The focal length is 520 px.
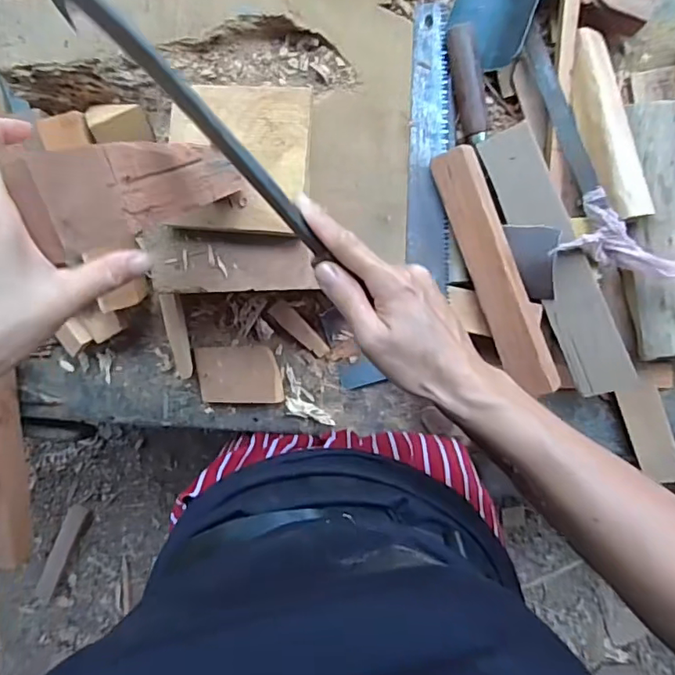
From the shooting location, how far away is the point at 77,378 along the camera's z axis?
2.308 ft

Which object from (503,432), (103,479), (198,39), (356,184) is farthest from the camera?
(103,479)

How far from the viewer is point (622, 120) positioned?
23.54 inches

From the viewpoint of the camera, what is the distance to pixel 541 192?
0.606m

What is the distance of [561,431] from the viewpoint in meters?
0.346

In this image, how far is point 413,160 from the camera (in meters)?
0.632

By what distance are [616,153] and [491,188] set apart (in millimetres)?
129

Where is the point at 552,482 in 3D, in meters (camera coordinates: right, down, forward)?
(0.127, 0.086, 0.332)

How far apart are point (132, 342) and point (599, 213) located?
0.593 m

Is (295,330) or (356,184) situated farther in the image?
(295,330)

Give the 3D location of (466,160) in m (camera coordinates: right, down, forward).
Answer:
(0.143, -0.199, 0.590)

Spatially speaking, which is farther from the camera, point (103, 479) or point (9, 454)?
point (103, 479)

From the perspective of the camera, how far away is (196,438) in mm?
1385

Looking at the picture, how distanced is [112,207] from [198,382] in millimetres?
409

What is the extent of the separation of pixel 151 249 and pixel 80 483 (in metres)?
1.153

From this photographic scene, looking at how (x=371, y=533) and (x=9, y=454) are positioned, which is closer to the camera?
(x=371, y=533)

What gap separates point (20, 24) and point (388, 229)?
456 mm

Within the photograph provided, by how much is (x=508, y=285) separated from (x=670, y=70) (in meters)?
0.326

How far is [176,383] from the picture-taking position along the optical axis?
0.706m

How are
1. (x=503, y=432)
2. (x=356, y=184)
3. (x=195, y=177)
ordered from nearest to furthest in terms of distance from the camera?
(x=503, y=432) → (x=195, y=177) → (x=356, y=184)

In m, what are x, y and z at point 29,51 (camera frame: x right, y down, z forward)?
(-0.324, -0.301, 0.501)

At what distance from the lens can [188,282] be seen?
0.524 metres

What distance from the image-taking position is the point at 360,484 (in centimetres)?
39.4
